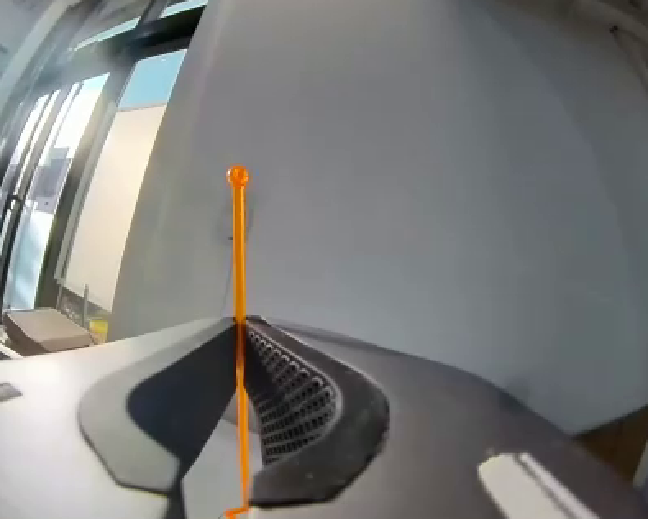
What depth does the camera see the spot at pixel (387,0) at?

roughly 67.2 cm

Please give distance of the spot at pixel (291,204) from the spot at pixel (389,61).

roughly 57.3 cm

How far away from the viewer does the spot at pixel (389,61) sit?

roughly 66.1 cm

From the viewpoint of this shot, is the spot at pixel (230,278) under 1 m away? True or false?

true

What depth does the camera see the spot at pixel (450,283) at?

roughly 62.4 cm

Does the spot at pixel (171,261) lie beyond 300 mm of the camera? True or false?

true

